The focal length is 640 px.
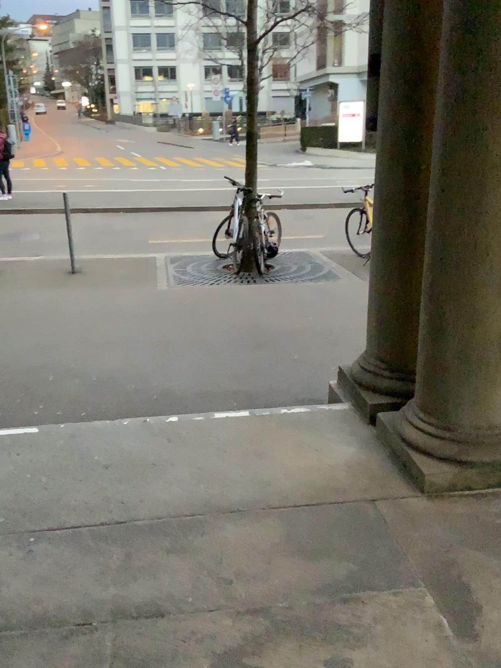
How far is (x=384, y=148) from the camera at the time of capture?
9.89 ft

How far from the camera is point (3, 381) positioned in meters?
4.27

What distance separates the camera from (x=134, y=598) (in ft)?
6.63

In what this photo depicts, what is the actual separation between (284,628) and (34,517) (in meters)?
1.10

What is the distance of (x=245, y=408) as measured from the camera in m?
3.97

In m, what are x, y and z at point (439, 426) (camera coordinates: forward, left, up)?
(2.70, -0.79, -0.39)

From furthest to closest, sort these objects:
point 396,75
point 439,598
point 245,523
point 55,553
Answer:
point 396,75, point 245,523, point 55,553, point 439,598

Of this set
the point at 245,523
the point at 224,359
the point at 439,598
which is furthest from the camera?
the point at 224,359

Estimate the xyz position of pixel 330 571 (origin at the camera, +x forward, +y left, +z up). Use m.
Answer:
(2.15, -0.27, -0.79)

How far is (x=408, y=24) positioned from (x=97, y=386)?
109 inches

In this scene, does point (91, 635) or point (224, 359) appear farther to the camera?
point (224, 359)

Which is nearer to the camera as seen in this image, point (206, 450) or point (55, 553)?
point (55, 553)

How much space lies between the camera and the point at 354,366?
11.1ft

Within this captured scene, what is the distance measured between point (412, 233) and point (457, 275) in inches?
26.8

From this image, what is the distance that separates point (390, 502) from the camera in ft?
8.37

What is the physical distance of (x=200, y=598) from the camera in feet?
6.64

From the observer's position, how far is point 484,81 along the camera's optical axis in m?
2.26

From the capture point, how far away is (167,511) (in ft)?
8.20

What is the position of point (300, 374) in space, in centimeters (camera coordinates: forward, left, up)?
(444, -34, -28)

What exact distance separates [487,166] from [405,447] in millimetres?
1166

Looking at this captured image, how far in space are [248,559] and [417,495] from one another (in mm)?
785

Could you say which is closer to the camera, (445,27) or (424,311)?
(445,27)

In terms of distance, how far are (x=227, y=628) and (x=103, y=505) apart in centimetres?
84
